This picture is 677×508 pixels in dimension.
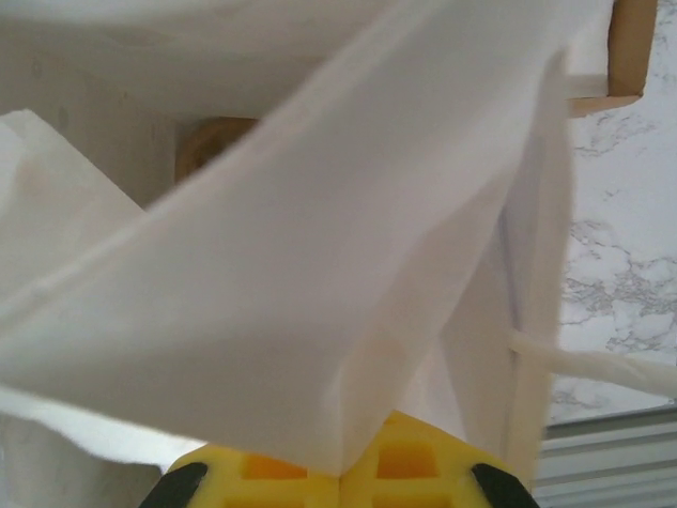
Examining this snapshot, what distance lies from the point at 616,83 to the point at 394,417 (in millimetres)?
328

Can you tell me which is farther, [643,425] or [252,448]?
[643,425]

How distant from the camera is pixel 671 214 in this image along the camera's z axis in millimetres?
360

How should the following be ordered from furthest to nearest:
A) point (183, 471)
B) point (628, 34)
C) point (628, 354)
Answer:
1. point (628, 354)
2. point (628, 34)
3. point (183, 471)

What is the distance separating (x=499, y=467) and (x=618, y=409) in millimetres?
419

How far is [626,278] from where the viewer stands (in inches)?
14.39

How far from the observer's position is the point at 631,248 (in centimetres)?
36.1

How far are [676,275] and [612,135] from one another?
142 millimetres

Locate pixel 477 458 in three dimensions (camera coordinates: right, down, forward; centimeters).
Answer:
(2.2, 3.2, 6.5)

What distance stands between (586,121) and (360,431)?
0.357m

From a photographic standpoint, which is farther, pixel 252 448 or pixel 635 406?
pixel 635 406

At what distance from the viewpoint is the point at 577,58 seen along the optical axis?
31.1cm

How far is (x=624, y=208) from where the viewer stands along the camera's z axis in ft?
1.162

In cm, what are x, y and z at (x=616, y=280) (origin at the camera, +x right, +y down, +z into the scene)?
(24.3, 2.3, 36.5)

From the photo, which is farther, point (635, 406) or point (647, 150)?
point (635, 406)

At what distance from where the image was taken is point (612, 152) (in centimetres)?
34.5

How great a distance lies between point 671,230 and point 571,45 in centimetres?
18.5

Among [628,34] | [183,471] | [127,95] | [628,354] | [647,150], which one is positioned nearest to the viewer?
[183,471]

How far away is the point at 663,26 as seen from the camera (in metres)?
0.331

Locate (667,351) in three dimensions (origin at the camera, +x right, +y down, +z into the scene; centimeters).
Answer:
(30.3, 9.0, 38.3)

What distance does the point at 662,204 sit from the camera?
35.7cm

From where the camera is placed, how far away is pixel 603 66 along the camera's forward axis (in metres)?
0.307

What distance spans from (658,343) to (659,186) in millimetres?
143
